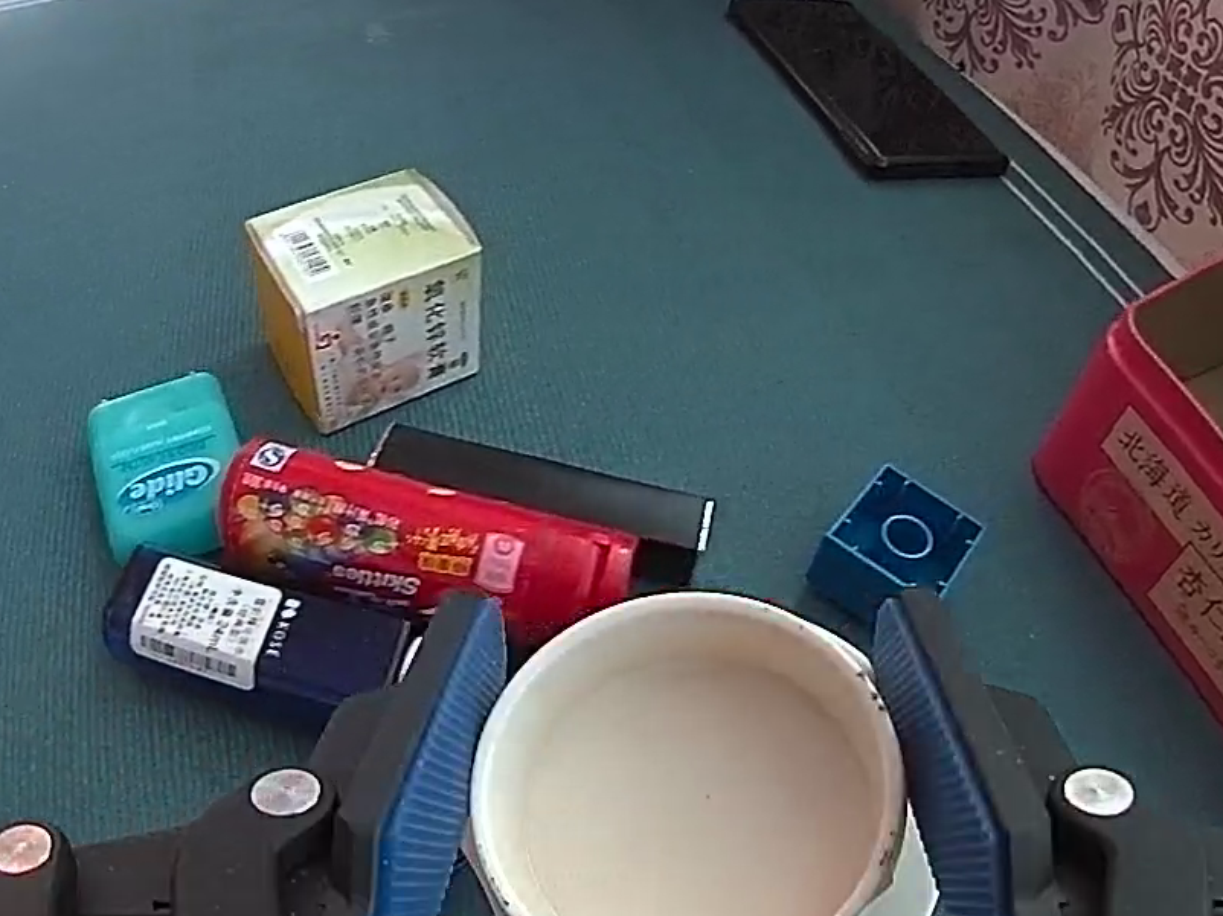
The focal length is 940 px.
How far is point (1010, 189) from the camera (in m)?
0.391
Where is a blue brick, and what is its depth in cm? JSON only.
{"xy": [897, 544], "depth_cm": 22.5}
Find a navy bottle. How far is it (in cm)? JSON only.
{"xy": [249, 643], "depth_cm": 17.0}
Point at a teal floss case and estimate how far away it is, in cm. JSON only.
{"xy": [160, 453], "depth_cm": 20.3}
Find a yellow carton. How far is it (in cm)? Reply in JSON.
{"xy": [371, 293], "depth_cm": 21.7}
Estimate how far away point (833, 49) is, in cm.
44.5
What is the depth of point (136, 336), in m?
0.250
